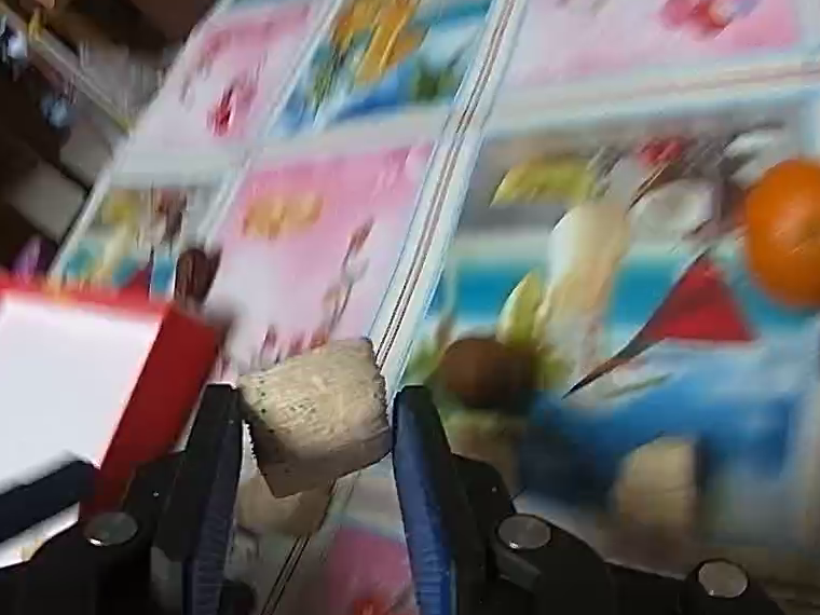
How broad is the beige chunk at (x=316, y=412)? Use centimetres.
2.5 cm.
How far off is the orange at (x=807, y=222) from whoever took this picture?
Options: 11.6 cm | 22.5 cm
11.6 cm
